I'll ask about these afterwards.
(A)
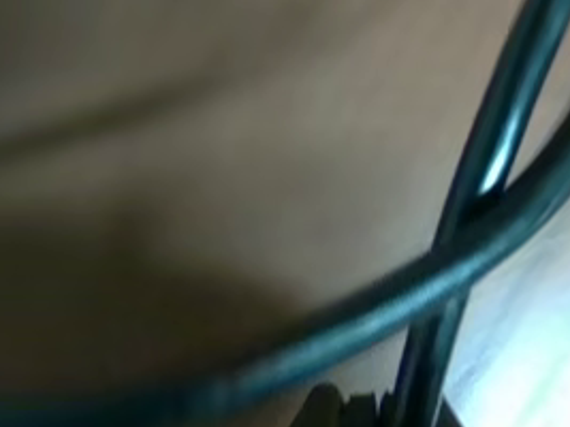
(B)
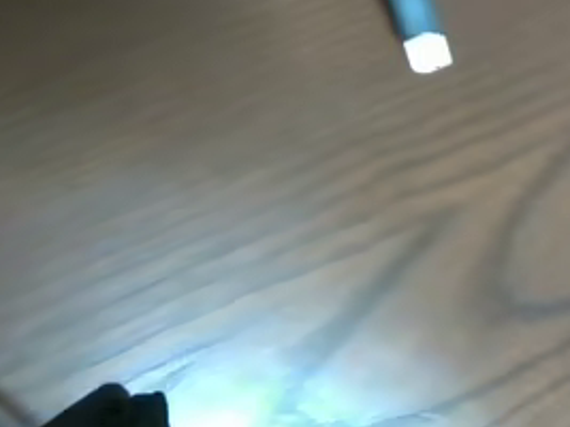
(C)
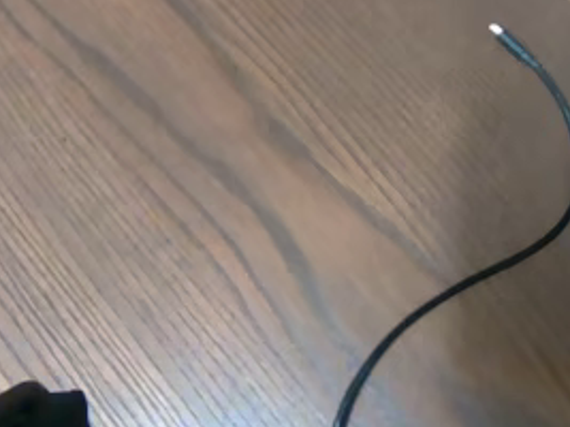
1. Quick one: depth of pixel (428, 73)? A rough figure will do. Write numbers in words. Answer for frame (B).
twenty-seven centimetres
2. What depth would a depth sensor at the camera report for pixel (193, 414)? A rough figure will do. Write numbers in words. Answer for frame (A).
twelve centimetres
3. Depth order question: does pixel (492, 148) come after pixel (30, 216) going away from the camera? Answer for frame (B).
yes
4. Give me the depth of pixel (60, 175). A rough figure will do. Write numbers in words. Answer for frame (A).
twelve centimetres
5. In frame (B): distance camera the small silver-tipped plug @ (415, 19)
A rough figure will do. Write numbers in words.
twenty-six centimetres
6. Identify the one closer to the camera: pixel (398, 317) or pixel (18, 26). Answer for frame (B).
pixel (18, 26)
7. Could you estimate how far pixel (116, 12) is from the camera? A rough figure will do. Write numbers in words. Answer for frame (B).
twenty-four centimetres
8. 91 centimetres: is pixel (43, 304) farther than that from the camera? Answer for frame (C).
no
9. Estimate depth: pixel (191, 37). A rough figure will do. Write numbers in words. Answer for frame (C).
forty-three centimetres
